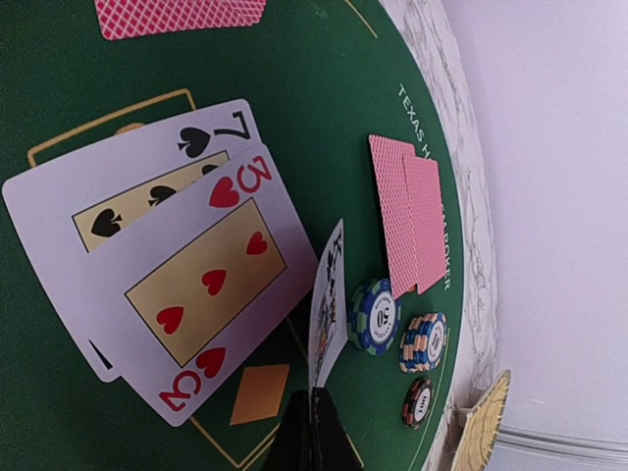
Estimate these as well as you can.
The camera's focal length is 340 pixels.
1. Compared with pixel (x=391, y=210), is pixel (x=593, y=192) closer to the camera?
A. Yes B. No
B. No
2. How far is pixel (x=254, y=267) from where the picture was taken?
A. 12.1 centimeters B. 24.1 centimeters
A. 12.1 centimeters
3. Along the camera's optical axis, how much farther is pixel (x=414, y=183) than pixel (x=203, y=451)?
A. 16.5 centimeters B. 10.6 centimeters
B. 10.6 centimeters
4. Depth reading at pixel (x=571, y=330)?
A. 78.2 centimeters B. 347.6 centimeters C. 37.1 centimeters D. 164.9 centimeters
C. 37.1 centimeters
